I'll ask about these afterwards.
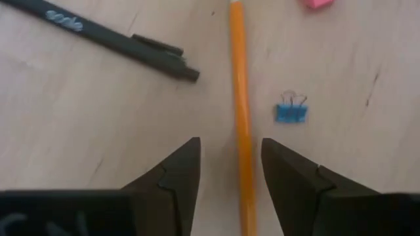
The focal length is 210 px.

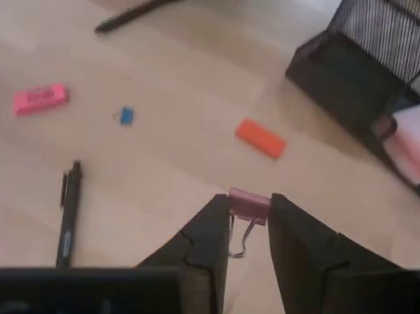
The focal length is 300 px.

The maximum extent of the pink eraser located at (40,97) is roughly 0.052 m.
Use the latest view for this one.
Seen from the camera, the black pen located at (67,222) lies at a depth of 0.247 m.
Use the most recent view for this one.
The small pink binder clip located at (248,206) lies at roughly 0.104 m from the camera.
